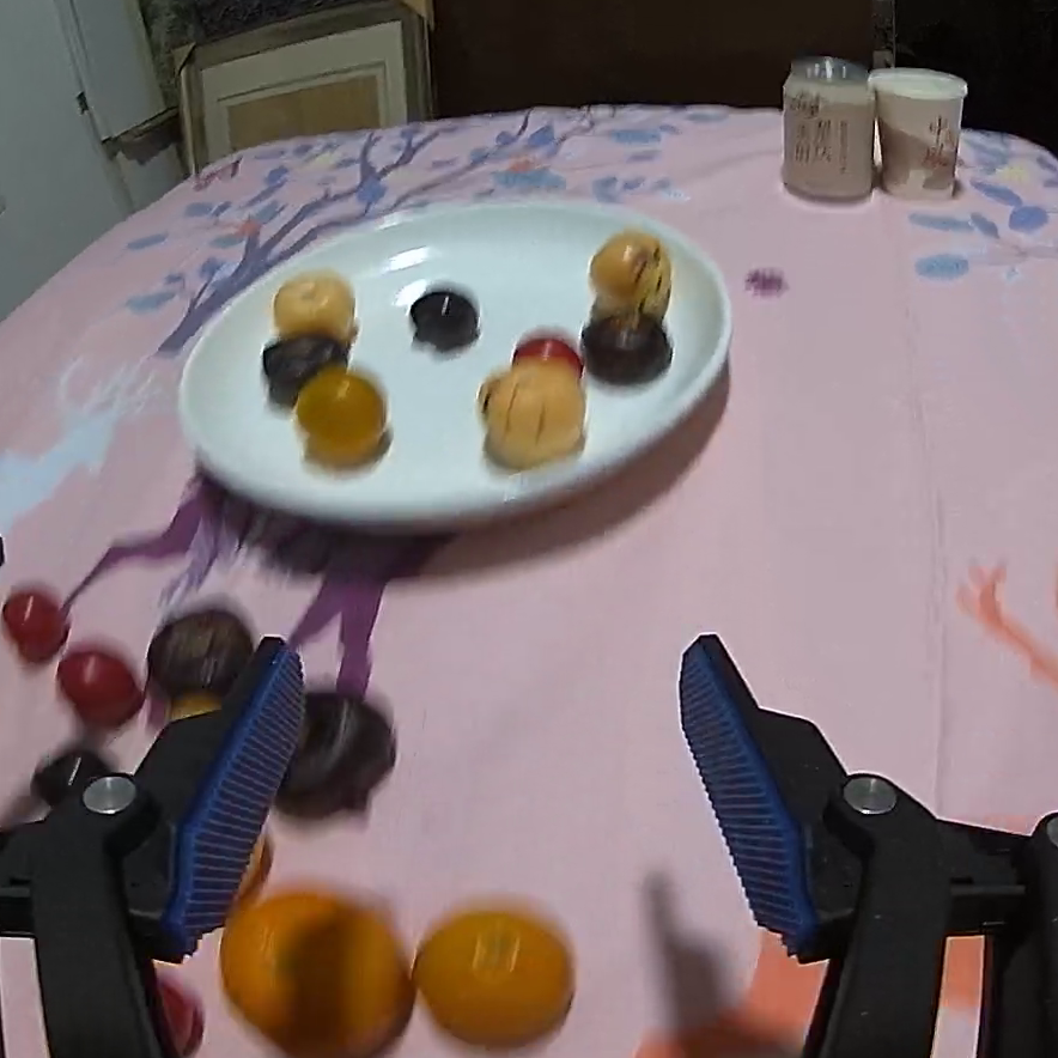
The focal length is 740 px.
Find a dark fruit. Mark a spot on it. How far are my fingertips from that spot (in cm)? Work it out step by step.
Where the fingertips would meet: pixel (501, 665), depth: about 12.9 cm
Dark fruit: pixel (625, 346), depth: about 30.6 cm
Ahead = object depth - fingertip depth = 30.6 - 12.9 = 17.7 cm
Right of the fingertips: about 5.3 cm
Down from the fingertips: about -8.5 cm
Straight-line distance = sqrt(ahead^2 + right^2 + down^2) = sqrt(17.7^2 + 5.3^2 + (-8.5)^2) = 20.3 cm
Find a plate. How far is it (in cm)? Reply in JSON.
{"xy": [520, 260], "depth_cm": 41.2}
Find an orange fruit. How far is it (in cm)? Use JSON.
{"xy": [312, 967], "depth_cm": 13.4}
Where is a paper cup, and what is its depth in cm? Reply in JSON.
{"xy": [918, 103], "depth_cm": 38.1}
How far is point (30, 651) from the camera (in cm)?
25.1
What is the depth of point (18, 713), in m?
0.239
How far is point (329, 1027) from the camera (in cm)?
12.8
